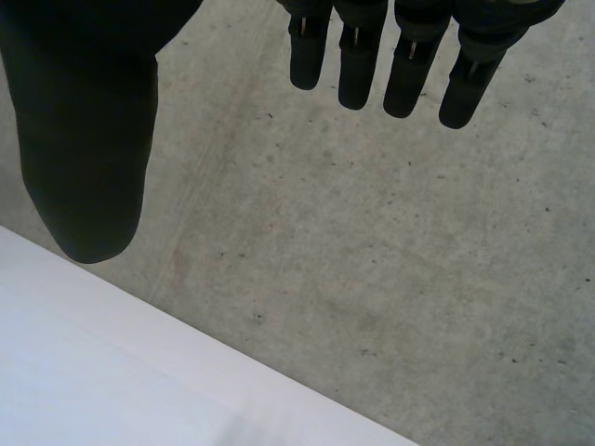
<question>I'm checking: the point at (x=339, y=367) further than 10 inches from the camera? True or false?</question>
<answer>true</answer>
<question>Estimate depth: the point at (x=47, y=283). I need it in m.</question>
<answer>~0.619 meters</answer>
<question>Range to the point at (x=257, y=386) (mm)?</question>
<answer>~600 millimeters</answer>
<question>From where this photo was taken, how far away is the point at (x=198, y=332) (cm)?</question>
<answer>~69.5 centimeters</answer>
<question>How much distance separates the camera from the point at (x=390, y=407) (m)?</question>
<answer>~0.652 meters</answer>
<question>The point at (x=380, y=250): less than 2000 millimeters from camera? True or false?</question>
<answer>true</answer>
